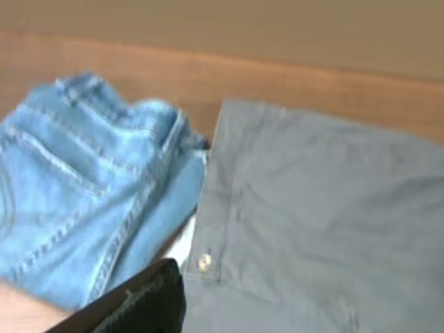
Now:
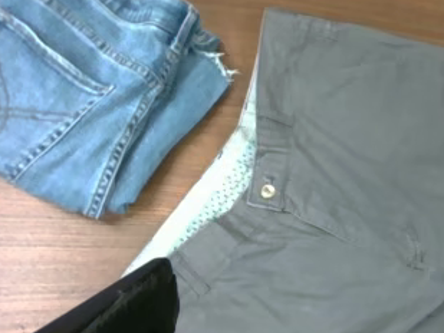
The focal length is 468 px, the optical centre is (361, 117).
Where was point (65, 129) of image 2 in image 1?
[65, 230]
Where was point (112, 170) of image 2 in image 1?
[109, 265]
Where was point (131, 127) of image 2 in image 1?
[126, 223]
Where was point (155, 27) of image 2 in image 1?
[149, 133]
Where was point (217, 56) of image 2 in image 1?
[204, 154]
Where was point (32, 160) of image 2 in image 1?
[34, 261]
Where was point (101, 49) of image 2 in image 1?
[100, 155]
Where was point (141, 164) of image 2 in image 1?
[136, 258]
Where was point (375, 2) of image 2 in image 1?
[347, 95]
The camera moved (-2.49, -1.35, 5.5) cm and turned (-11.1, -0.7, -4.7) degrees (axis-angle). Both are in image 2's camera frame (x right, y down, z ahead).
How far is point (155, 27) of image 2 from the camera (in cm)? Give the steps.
Same point in image 1: (149, 133)
Lens distortion: small
Corrected for the turn = (149, 133) rotated by (11.1, 0.7, 4.7) degrees = (156, 24)
Disparity in y = 24 - 27 = -3 px, too small to triangulate
Estimated depth: about 47.1 cm
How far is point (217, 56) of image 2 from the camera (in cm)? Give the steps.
Same point in image 1: (204, 154)
Lens distortion: small
Corrected for the turn = (204, 154) rotated by (11.1, 0.7, 4.7) degrees = (211, 50)
Disparity in x = 211 - 217 = -6 px, too small to triangulate
Estimated depth: about 53.1 cm
